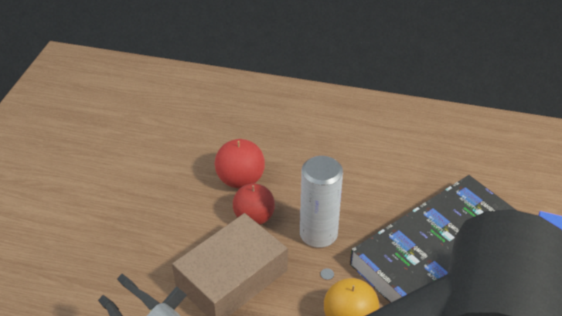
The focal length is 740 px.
Tell which is farther away: the box at column 230, row 268 or the spot at column 232, row 59. spot at column 232, row 59
ok so the can at column 320, row 201 and the spot at column 549, row 83, which one is further away from the camera in this shot spot at column 549, row 83
From the camera's point of view, how much farther is the spot at column 435, row 167 than the spot at column 176, row 265 in centimetres? Just the number. 19.9
Report the depth value at the spot at column 446, row 218. Measure in centimetres. Just the number. 101.7
